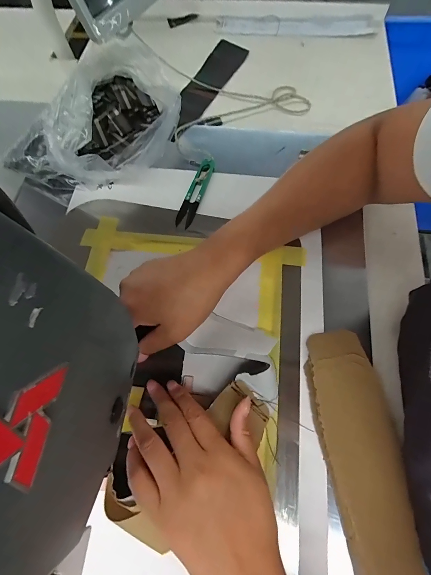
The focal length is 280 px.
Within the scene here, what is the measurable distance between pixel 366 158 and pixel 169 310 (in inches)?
9.42

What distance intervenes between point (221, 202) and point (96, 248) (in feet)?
0.54

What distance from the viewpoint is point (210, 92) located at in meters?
0.45

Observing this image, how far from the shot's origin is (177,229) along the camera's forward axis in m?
0.35

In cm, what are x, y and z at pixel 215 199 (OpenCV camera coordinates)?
(0.0, -11.3, 35.7)

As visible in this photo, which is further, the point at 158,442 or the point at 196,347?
the point at 196,347

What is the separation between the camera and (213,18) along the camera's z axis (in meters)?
0.53

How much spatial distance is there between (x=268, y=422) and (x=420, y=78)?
2.813 feet

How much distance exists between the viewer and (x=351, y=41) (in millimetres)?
494

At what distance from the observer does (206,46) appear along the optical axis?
50.5 cm

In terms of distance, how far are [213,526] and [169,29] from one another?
0.73 metres

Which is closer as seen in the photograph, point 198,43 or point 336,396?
point 336,396

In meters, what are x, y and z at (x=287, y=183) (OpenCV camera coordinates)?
(0.067, -0.097, 0.258)

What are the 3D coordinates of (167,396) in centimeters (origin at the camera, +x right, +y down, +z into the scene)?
(-4.5, 10.0, 25.6)

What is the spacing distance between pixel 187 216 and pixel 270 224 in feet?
0.44

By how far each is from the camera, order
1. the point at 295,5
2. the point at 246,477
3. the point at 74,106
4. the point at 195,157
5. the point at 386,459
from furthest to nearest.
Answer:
the point at 295,5, the point at 195,157, the point at 74,106, the point at 386,459, the point at 246,477

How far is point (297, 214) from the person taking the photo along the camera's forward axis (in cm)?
27.1

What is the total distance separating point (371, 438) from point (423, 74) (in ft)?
2.72

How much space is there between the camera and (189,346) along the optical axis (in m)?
0.27

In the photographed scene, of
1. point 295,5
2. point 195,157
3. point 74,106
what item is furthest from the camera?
point 295,5

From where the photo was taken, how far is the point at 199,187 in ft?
1.18

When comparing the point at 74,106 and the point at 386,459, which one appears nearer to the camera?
the point at 386,459

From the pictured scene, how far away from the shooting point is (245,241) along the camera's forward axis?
245mm
